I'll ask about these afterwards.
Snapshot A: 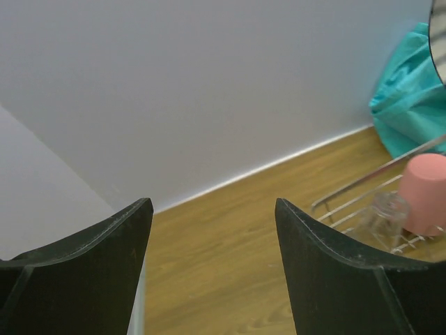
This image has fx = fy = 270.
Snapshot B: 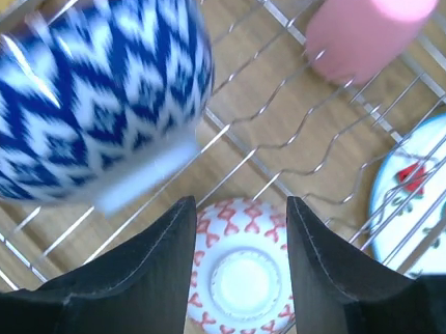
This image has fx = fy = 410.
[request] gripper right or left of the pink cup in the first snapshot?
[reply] left
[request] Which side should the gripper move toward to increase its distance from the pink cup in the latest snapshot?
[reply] left
